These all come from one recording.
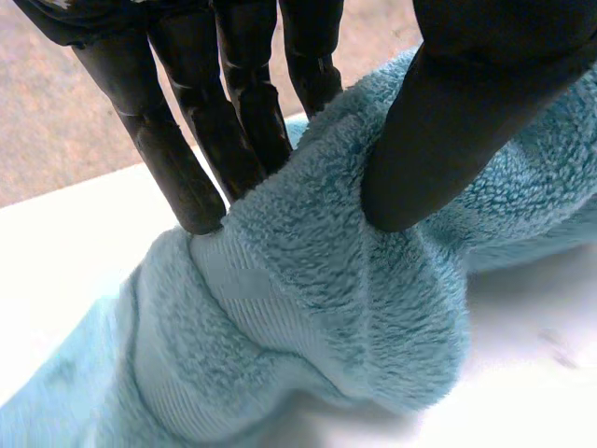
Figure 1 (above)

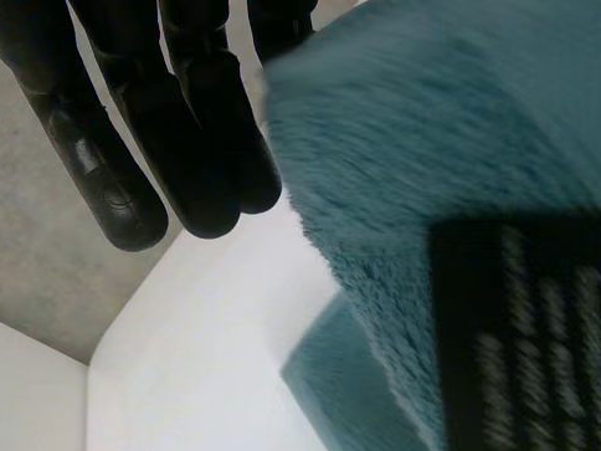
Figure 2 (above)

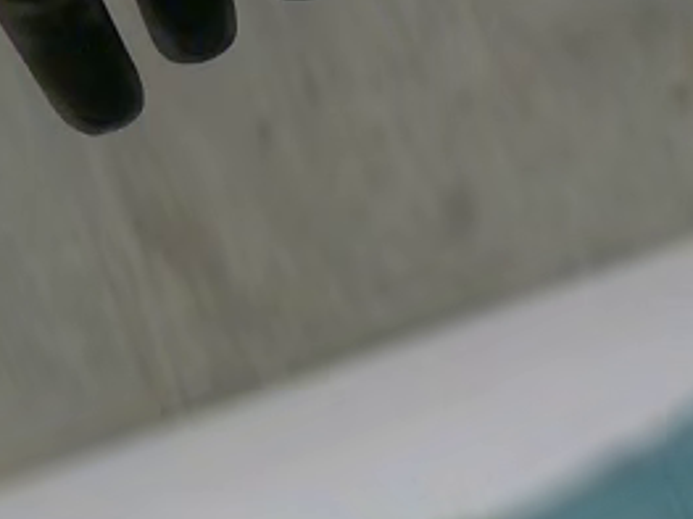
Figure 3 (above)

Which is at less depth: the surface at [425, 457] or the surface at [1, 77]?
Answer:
Measured from the camera, the closer of the surface at [425, 457] and the surface at [1, 77] is the surface at [425, 457].
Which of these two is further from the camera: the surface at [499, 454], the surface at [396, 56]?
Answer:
Ranking the surface at [499, 454] and the surface at [396, 56] by depth, the farther comes out as the surface at [396, 56].
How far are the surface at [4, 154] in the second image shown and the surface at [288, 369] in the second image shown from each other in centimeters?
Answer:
A straight line from the surface at [4, 154] in the second image shown to the surface at [288, 369] in the second image shown would be 42.2 cm long.
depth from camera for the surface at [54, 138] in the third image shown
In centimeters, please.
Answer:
Seen from the camera, the surface at [54, 138] in the third image shown lies at a depth of 60.4 cm.
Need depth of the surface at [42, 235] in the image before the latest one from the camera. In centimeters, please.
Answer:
The depth at the surface at [42, 235] in the image before the latest one is 55.6 cm.
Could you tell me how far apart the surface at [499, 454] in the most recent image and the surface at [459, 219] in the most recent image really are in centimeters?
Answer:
The distance of the surface at [499, 454] in the most recent image from the surface at [459, 219] in the most recent image is about 24.6 cm.
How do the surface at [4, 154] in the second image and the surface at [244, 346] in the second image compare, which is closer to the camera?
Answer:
Out of the surface at [4, 154] in the second image and the surface at [244, 346] in the second image, closest to the camera is the surface at [244, 346] in the second image.
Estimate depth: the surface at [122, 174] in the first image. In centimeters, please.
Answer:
In camera coordinates, the surface at [122, 174] in the first image has a depth of 64.9 cm.
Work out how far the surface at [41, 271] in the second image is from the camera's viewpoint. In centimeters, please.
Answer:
Relative to the camera, the surface at [41, 271] in the second image sits at a depth of 56.7 cm.
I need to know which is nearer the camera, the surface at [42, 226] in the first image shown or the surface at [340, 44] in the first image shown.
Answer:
Out of the surface at [42, 226] in the first image shown and the surface at [340, 44] in the first image shown, closest to the camera is the surface at [42, 226] in the first image shown.
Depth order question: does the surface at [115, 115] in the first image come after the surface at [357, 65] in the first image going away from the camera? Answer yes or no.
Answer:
no
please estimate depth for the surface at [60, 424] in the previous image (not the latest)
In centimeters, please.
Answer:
The image puts the surface at [60, 424] in the previous image (not the latest) at a depth of 46.0 cm.
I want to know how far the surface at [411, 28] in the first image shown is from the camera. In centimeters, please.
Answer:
The camera sees the surface at [411, 28] in the first image shown at a depth of 82.1 cm.
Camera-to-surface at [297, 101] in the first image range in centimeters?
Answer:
The camera is separated from the surface at [297, 101] in the first image by 77.3 cm.
